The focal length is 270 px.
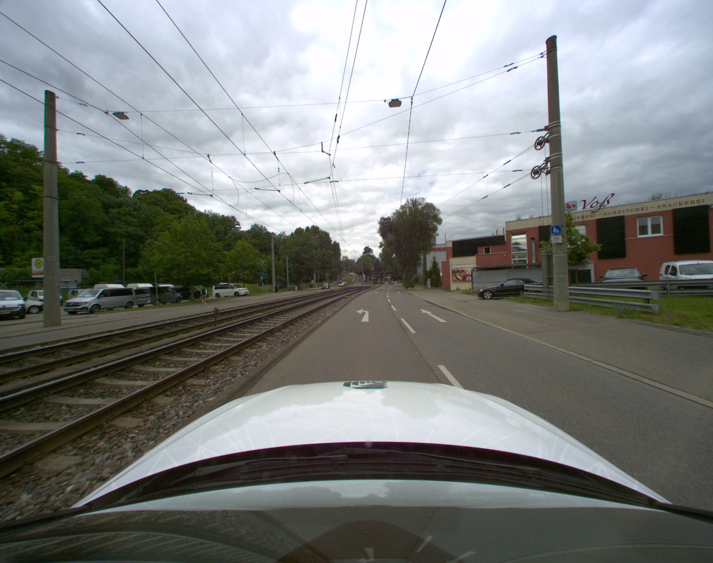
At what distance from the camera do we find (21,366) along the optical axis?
535 cm

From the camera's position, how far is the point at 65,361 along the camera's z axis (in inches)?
218

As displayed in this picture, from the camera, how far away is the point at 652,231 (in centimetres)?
2404

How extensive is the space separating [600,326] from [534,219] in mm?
21856

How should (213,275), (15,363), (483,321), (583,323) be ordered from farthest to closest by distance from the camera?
(213,275) > (483,321) > (583,323) > (15,363)

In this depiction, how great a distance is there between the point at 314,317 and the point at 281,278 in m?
42.9

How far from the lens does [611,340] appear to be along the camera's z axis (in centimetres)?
623

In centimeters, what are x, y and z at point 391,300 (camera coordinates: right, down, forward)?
(237, 161, 2106)

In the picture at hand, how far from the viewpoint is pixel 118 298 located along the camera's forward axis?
22812 millimetres

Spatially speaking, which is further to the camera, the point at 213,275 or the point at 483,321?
the point at 213,275

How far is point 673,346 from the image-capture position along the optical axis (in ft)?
17.8

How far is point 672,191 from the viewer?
2110 cm

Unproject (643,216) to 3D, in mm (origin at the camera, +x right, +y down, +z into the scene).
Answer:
(22764, -5082, 21509)

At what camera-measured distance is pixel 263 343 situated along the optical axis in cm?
689

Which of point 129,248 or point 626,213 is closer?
point 626,213

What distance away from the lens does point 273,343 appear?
21.4ft

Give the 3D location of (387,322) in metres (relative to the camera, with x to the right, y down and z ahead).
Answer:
(0.94, 1.53, 9.64)

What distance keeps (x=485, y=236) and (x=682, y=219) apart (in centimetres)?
1791

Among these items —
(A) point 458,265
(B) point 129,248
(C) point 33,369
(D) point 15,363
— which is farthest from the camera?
(B) point 129,248

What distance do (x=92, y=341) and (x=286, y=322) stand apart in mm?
5263

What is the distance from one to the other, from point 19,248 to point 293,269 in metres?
54.5

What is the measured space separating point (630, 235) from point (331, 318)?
2625 centimetres

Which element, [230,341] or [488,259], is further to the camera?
[488,259]
